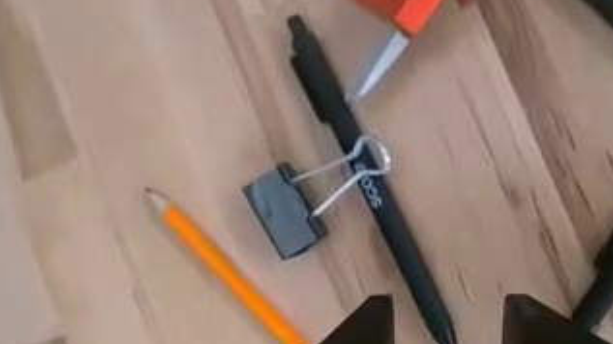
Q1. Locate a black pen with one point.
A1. <378, 203>

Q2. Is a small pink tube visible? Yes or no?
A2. no

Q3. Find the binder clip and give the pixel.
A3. <285, 209>

